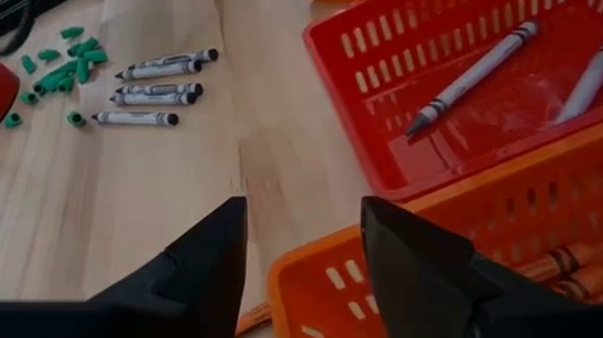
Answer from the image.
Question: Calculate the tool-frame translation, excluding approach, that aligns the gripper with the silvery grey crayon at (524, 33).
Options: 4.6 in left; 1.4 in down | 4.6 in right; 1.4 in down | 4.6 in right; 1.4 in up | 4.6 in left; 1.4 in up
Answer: 4.6 in right; 1.4 in up

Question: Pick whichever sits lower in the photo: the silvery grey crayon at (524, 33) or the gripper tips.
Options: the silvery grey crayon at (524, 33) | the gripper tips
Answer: the gripper tips

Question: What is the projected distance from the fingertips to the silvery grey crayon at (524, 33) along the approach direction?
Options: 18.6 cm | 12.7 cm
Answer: 12.7 cm

